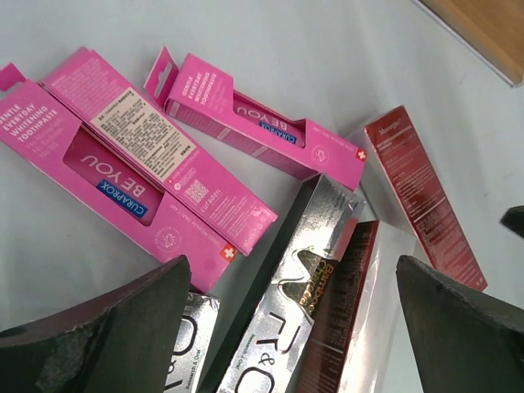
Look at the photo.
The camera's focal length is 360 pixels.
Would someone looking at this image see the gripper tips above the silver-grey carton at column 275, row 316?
yes
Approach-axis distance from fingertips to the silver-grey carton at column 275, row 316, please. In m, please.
0.026 meters
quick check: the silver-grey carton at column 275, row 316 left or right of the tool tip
left
